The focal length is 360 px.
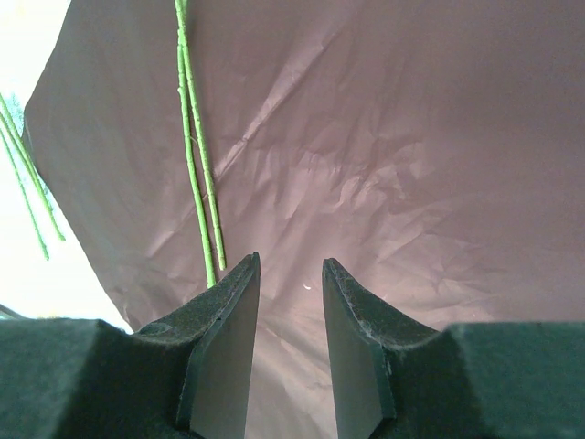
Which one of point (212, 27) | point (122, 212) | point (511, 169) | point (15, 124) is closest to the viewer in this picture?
point (511, 169)

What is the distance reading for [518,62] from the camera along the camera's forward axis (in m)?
0.198

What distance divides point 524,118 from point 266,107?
175 mm

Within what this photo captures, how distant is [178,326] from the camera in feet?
0.249

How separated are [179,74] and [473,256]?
27.7 centimetres

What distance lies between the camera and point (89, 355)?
3.3 cm

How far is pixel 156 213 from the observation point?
367 millimetres

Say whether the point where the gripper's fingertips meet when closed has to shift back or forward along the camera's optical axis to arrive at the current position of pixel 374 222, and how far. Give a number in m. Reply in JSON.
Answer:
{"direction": "forward", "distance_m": 0.104}

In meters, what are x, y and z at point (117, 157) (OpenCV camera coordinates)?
(-0.191, -0.065, 0.385)

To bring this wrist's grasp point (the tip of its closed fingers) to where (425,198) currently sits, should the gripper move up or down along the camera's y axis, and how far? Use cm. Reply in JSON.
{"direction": "up", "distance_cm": 3.2}

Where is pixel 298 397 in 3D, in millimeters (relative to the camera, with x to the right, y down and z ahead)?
(4, 156, 312)

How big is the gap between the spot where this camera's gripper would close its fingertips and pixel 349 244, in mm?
123

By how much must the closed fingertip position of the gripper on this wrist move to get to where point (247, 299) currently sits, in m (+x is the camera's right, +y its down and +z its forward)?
(-0.012, 0.005, -0.041)

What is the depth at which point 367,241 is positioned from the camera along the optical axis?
0.258m

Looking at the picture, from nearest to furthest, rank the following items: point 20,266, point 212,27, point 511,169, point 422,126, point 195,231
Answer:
point 511,169 → point 422,126 → point 212,27 → point 195,231 → point 20,266

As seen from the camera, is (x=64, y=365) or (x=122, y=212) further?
(x=122, y=212)

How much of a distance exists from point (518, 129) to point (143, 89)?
1.049ft

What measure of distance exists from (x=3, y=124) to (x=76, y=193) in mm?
189

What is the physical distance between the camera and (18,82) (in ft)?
1.524

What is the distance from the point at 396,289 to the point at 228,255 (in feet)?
0.496

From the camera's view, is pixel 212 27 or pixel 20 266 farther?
pixel 20 266

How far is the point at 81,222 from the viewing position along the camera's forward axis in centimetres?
43.9

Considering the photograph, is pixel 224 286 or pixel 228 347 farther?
pixel 224 286

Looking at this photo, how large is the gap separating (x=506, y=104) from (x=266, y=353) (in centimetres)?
26.5

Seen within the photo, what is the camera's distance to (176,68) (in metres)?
0.323

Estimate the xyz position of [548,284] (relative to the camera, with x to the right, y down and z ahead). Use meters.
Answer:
(0.148, 0.039, 0.207)

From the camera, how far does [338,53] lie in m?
0.248
